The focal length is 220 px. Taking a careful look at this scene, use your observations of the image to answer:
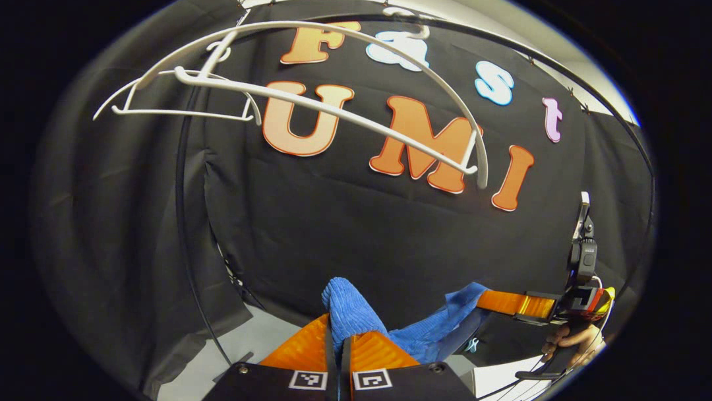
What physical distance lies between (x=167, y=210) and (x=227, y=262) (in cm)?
45.6

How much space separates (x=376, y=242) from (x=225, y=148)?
28.15 inches

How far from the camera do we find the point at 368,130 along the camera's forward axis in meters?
0.638

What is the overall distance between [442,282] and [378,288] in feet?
0.919

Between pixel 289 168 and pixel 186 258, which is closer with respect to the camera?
pixel 186 258

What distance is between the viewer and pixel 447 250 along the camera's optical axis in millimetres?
737

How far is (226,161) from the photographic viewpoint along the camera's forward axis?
0.707 m

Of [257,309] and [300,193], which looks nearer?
[300,193]

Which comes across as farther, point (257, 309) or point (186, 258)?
point (257, 309)

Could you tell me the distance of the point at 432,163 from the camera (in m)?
0.653

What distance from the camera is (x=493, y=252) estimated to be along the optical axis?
672 millimetres

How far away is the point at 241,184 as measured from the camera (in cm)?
75.5

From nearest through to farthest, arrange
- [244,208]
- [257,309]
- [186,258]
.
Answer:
[186,258] < [244,208] < [257,309]

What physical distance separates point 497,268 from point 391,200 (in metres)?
0.551

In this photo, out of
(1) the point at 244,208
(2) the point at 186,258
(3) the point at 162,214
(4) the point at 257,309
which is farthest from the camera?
(4) the point at 257,309

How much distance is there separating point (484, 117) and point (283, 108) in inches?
27.34

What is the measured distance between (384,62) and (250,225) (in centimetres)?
90.2

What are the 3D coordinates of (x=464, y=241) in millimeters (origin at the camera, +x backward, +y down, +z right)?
(-707, 164, 412)

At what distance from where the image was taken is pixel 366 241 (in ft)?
2.466

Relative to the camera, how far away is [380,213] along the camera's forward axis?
716mm

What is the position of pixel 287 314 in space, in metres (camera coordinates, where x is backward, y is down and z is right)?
(-0.975, 0.727, -0.381)

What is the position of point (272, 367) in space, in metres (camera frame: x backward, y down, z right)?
(-0.054, 0.076, -0.032)

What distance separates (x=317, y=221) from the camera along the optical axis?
29.32 inches
